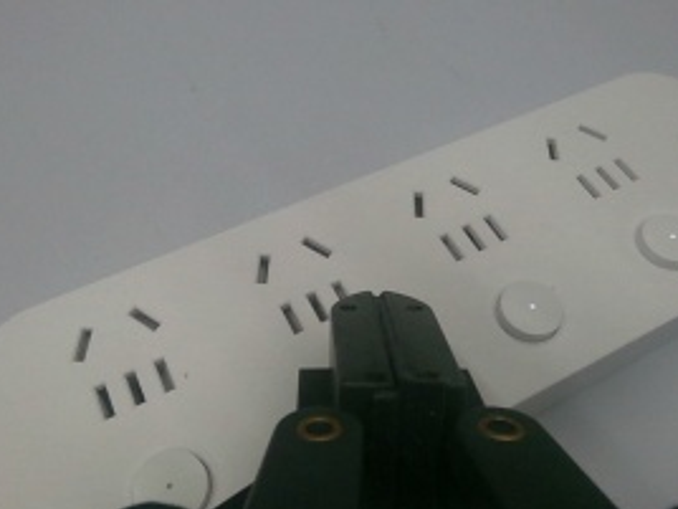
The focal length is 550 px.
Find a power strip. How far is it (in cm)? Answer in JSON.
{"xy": [573, 229], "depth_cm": 13.5}
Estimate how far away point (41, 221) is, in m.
0.169
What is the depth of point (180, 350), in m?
0.117
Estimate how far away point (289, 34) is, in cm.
21.4
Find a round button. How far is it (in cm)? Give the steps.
Location: (530, 302)
Endpoints: (497, 311), (562, 311)
Size in the image = 562 − 497 = 65 px
True size ≈ 1.5 cm
Depth = focal length × true size ÷ size in the image = 550 × 1.5 ÷ 65 = 12.7 cm
